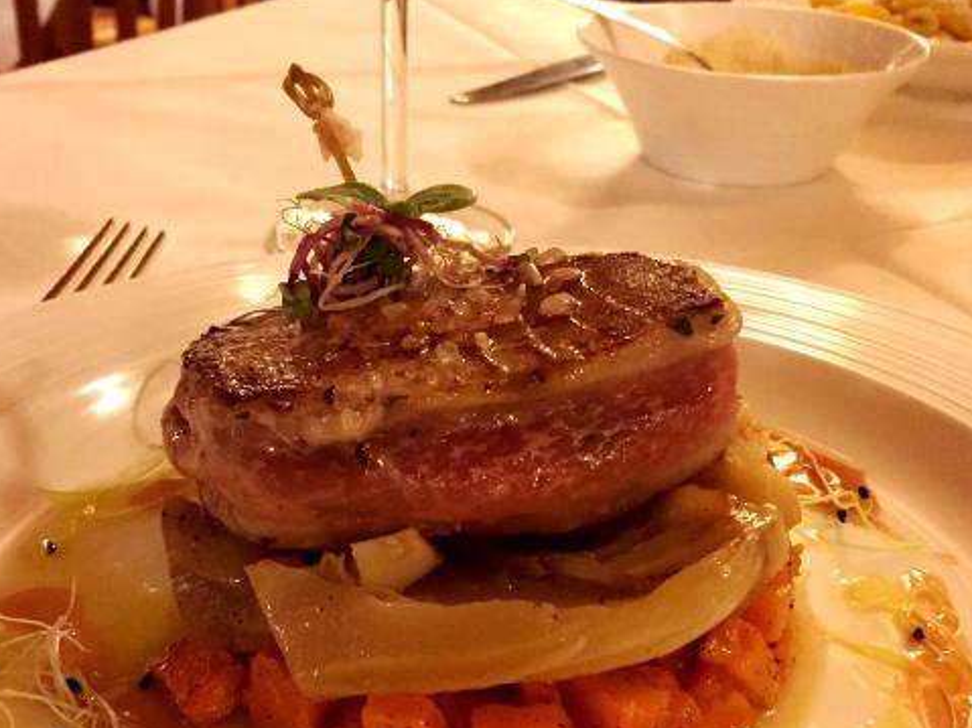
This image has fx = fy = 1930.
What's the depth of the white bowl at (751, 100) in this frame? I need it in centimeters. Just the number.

68

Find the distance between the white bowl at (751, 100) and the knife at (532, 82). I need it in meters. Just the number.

0.17

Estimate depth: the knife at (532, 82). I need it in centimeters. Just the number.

83

